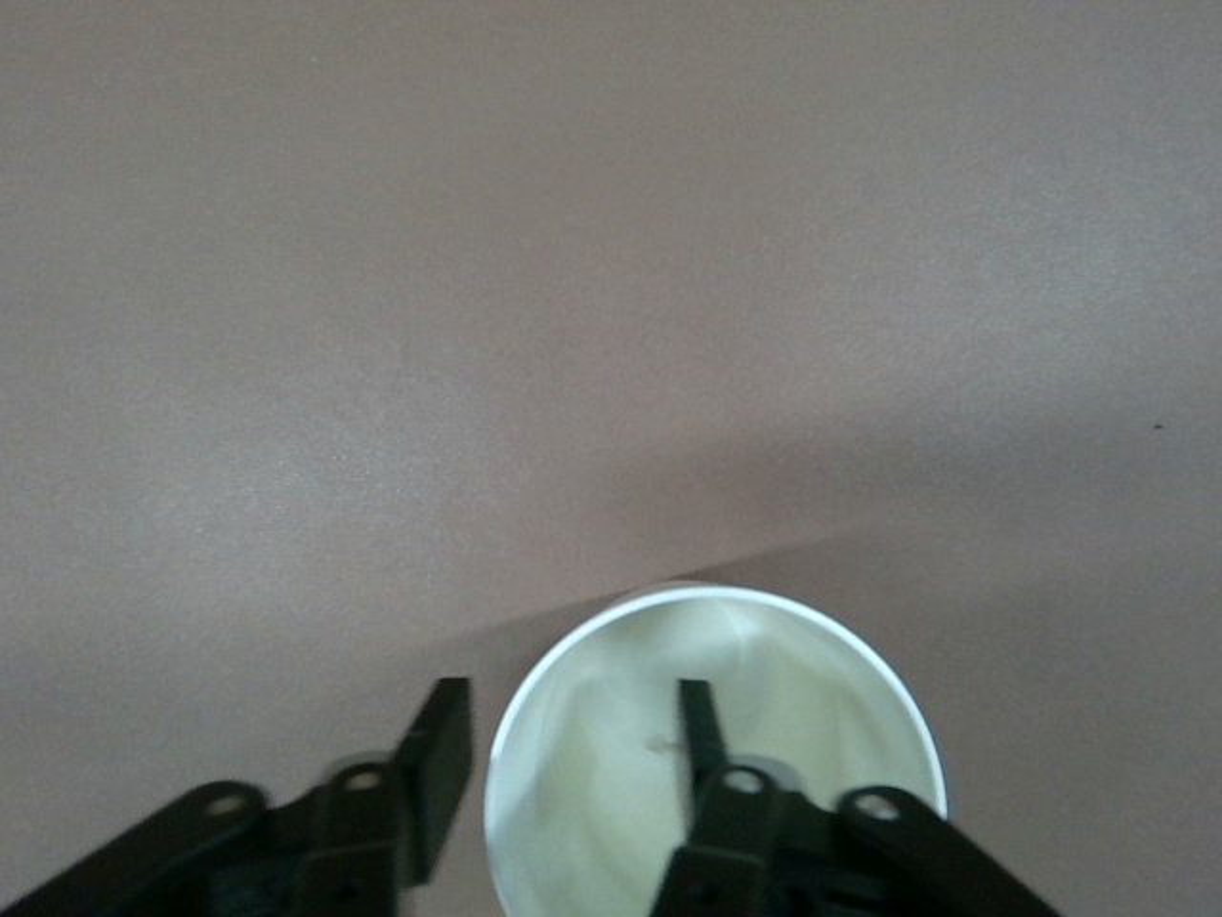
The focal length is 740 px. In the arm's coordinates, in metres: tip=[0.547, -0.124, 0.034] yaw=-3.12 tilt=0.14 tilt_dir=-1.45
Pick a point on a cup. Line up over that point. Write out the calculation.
Cup: pixel (814, 673)
Spot straight below the gripper: (577, 717)
Error right in the picture ~ 0.058 m
Error up in the picture ~ 0.011 m
Picture right, in the arm's axes = (cos(yaw), sin(yaw)) = (cos(-3.12), sin(-3.12)) = (-1.000, -0.022)
Picture up, in the arm's axes = (-sin(yaw), cos(yaw)) = (0.022, -1.000)
Move = error right * picture right + error up * picture up = 0.058 * (-1.000, -0.022) + 0.011 * (0.022, -1.000) = (-0.058, -0.012) m
Goal = tip + move = (0.547, -0.124) + (-0.058, -0.012) = (0.489, -0.136) m
Length of the move = sqrt((-0.058)**2 + (-0.012)**2) = 0.059 m
Lined up to begin with (within 0.02 m)? 0.059 >= 0.02, so no
